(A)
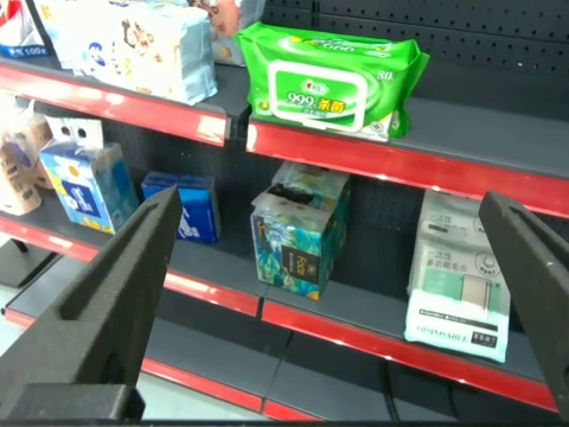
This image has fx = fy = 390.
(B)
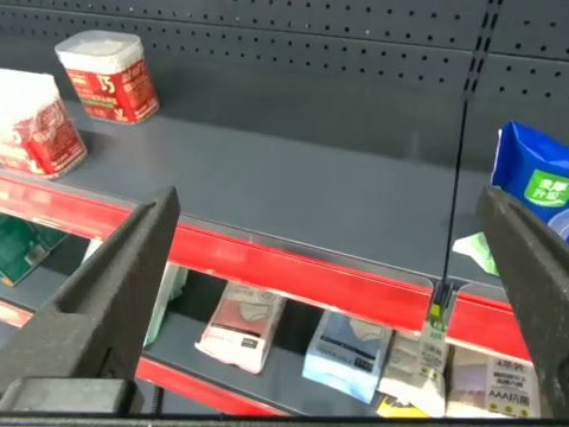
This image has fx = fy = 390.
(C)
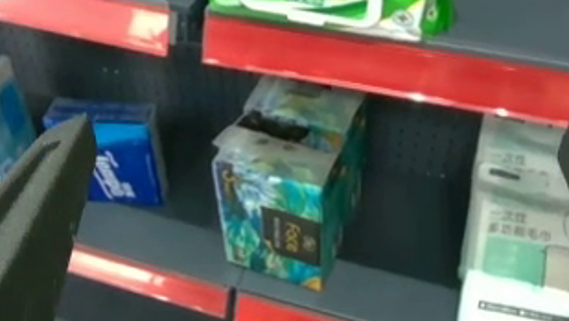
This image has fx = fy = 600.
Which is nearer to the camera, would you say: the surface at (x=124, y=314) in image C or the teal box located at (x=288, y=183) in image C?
teal box located at (x=288, y=183) in image C
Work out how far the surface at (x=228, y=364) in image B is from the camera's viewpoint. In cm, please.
67
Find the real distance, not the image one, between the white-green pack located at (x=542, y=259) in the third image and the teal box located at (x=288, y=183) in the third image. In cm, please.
31
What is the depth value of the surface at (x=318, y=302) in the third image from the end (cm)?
74
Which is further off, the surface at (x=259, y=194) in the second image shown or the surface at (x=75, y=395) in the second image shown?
surface at (x=259, y=194) in the second image shown
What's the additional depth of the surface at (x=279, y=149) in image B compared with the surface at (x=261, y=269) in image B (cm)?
9
